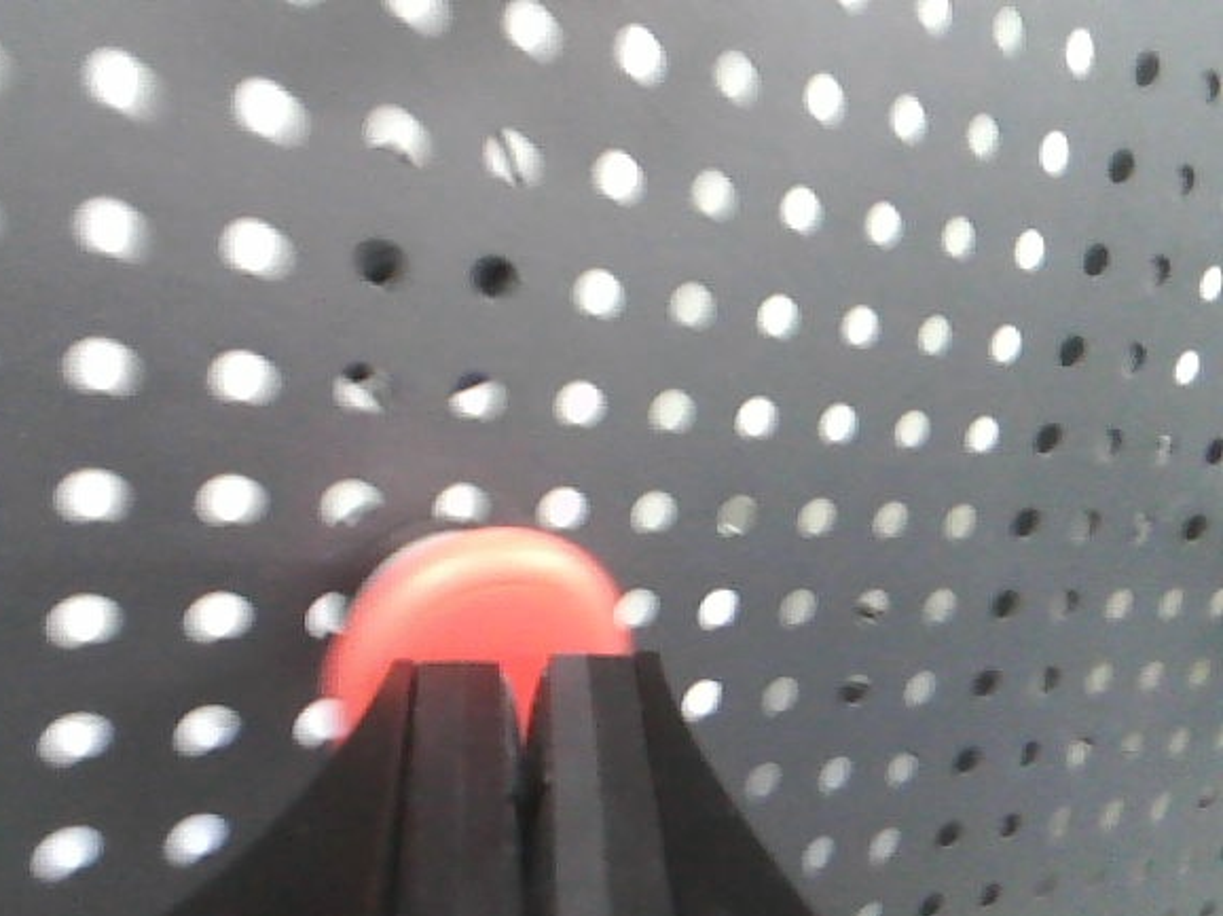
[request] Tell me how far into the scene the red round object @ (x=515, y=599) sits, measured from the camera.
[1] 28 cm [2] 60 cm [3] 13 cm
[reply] [3]
